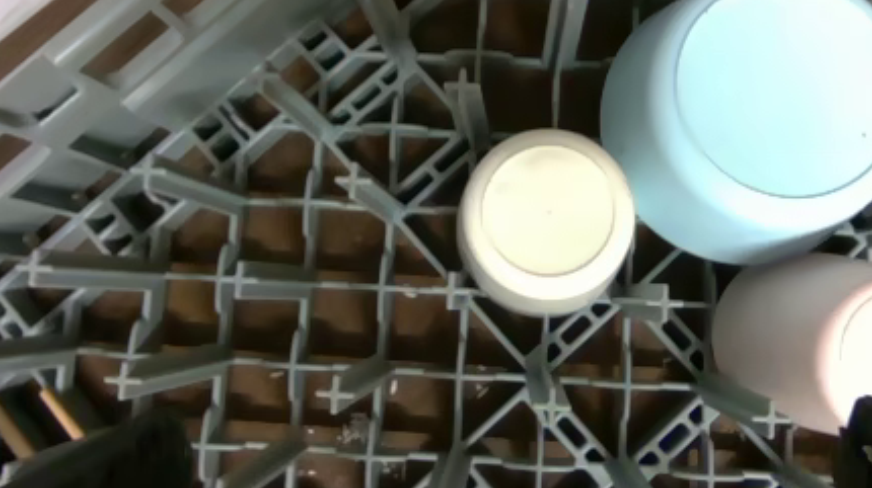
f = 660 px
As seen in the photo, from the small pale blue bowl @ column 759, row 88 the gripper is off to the left.
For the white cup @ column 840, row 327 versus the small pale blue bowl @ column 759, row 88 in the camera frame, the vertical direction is down.
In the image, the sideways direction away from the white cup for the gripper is left.
